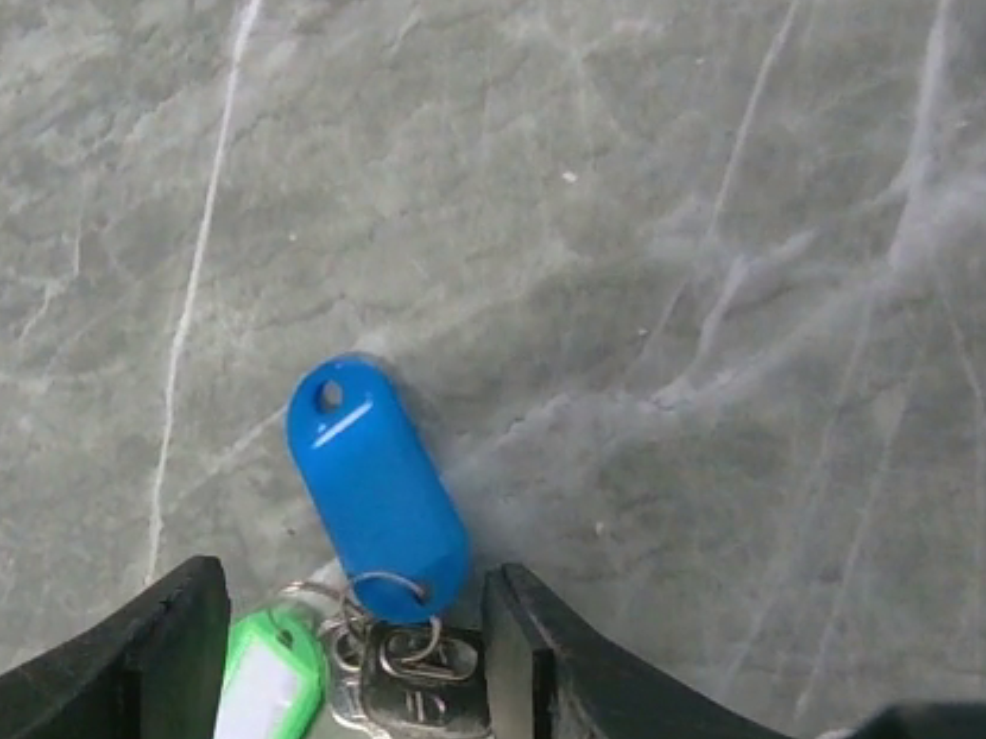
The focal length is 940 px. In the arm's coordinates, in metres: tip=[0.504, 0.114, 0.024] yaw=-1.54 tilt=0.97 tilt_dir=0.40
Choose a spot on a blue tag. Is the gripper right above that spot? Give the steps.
Blue tag: at (378, 488)
Going straight down, the gripper lands at: (382, 567)
Gap right in the image ≈ -0.003 m
Gap up in the image ≈ 0.013 m
Image right, in the arm's axes = (cos(yaw), sin(yaw)) = (cos(-1.54), sin(-1.54)) = (0.031, -1.000)
Image up, in the arm's axes = (-sin(yaw), cos(yaw)) = (1.000, 0.031)
Move = gap right × image right + gap up × image up = -0.003 × (0.031, -1.000) + 0.013 × (1.000, 0.031) = (0.013, 0.003) m
Goal = tip + move = (0.504, 0.114) + (0.013, 0.003) = (0.517, 0.117) m
Distance to move = √(0.013² + 0.003²) = 0.013 m
Lined up (within 0.02 m)? 0.013 < 0.02, so yes
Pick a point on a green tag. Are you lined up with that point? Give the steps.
Green tag: at (257, 721)
Going straight down, the gripper lands at: (382, 567)
Gap right in the image ≈ -0.030 m
Gap up in the image ≈ -0.030 m
Image right, in the arm's axes = (cos(yaw), sin(yaw)) = (cos(-1.54), sin(-1.54)) = (0.031, -1.000)
Image up, in the arm's axes = (-sin(yaw), cos(yaw)) = (1.000, 0.031)
Move = gap right × image right + gap up × image up = -0.030 × (0.031, -1.000) + (-0.030) × (1.000, 0.031) = (-0.031, 0.029) m
Goal = tip + move = (0.504, 0.114) + (-0.031, 0.029) = (0.473, 0.143) m
Distance to move = √((-0.031)² + 0.029²) = 0.042 m
Lined up (within 0.02 m)? 0.042 ≥ 0.02, so no
